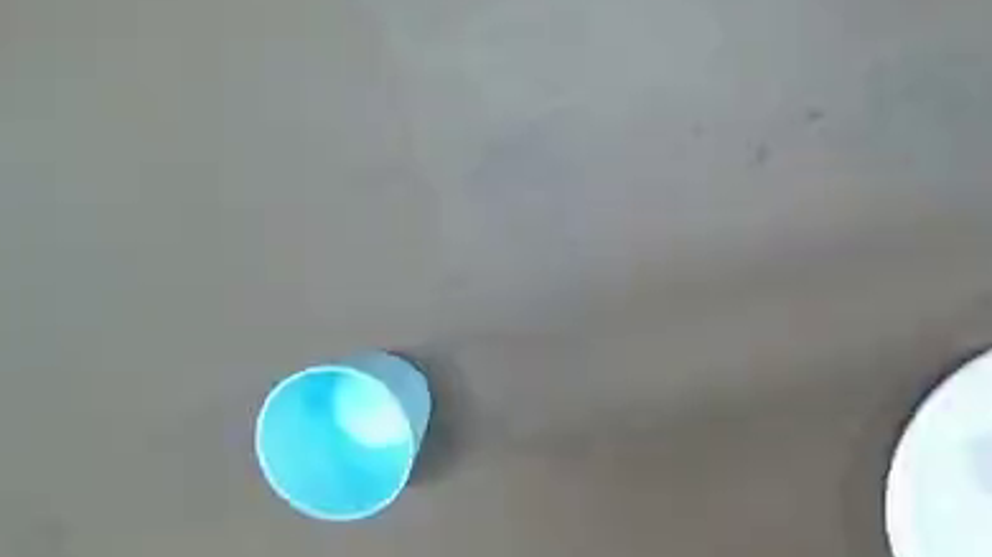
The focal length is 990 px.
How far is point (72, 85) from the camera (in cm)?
52.3
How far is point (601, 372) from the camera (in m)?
0.547
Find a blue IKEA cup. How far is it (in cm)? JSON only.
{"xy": [339, 426], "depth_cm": 53.3}
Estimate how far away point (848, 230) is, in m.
0.531
